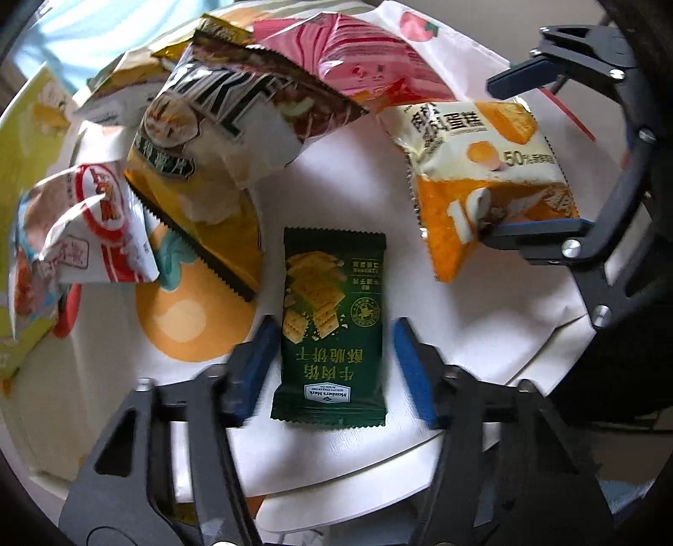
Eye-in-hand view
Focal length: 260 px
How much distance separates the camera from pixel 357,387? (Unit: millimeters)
103
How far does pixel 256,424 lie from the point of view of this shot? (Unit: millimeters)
102
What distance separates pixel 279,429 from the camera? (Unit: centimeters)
10.2
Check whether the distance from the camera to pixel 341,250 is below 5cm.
no
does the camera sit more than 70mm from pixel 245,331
yes
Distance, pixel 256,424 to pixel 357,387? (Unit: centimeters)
5.3
